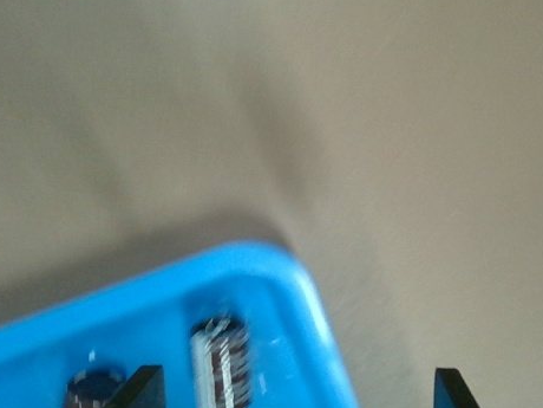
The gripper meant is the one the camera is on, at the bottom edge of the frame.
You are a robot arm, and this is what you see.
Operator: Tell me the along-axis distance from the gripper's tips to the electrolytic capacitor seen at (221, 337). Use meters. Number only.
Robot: 0.075
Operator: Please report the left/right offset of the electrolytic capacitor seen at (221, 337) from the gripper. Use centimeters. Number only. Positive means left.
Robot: 4.6
